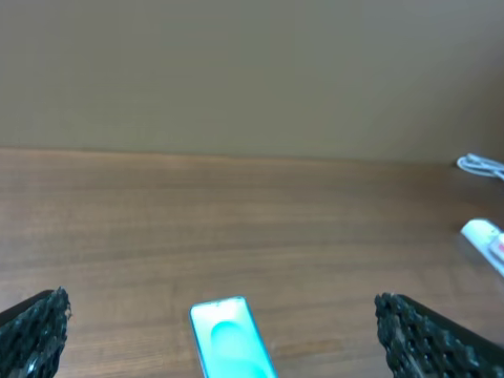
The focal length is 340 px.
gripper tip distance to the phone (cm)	29.5
